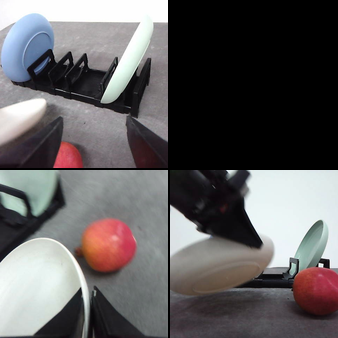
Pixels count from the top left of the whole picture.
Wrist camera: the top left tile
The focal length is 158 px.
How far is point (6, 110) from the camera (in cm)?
35.1
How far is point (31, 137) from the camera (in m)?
0.09
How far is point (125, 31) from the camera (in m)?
0.66
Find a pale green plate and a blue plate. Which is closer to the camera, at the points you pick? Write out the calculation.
Pale green plate: pixel (129, 59), depth ≈ 24.4 cm
Blue plate: pixel (28, 47), depth ≈ 40.6 cm
Depths: 24.4 < 40.6
Closer to the camera: pale green plate
